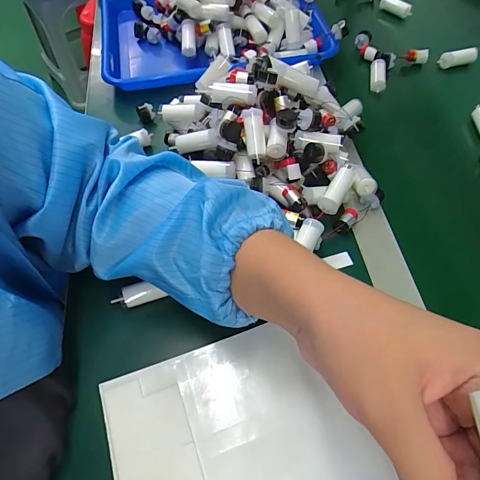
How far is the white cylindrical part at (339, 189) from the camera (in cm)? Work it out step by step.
Endpoints: (352, 165), (323, 213)
Real span ≈ 5.9 cm
Span in pixels = √((352 − 323)² + (213 − 165)²) = 56 px
Focal length ≈ 360 px
Depth = focal length × real span ÷ span in pixels = 360 × 5.9 ÷ 56 = 37.9 cm
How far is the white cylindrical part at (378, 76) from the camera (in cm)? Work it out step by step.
Endpoints: (378, 58), (377, 93)
Real span ≈ 5.0 cm
Span in pixels = √((378 − 377)² + (93 − 58)²) = 35 px
Depth = focal length × real span ÷ span in pixels = 360 × 5.0 ÷ 35 = 51.4 cm
